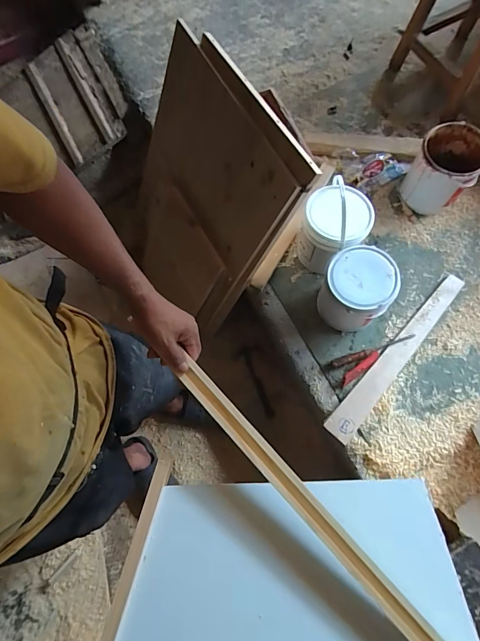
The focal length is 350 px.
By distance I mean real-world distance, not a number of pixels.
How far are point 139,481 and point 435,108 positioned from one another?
1.584 meters

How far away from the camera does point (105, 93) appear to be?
1.645m

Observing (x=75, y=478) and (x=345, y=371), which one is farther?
(x=345, y=371)

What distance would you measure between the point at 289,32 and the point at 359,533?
1.771 meters

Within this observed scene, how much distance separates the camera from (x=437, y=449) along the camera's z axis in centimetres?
93.3

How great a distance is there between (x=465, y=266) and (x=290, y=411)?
2.412 ft

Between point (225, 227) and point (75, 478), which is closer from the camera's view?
point (75, 478)

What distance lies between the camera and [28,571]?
3.776 ft

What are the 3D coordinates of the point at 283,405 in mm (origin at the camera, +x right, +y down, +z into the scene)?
(159, 311, 1294)

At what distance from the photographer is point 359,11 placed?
1364 mm

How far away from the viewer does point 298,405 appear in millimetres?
1270

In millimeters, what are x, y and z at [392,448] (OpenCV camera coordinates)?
(403, 339, 939)

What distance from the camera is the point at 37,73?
179.9 cm

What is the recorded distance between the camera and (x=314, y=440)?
4.019ft

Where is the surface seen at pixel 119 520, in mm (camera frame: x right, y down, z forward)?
(-409, 677, 1200)

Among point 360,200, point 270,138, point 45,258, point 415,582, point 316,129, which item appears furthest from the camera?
point 45,258

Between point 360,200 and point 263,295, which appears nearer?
point 360,200

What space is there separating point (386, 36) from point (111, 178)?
1.244m

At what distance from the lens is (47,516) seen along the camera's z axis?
0.477m

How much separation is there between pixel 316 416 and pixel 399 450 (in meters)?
0.337

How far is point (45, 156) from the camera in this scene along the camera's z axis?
12.49 inches

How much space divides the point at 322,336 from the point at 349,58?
107.9 centimetres

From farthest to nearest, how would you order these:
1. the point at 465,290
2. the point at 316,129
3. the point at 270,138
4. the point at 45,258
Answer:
the point at 45,258 → the point at 316,129 → the point at 465,290 → the point at 270,138
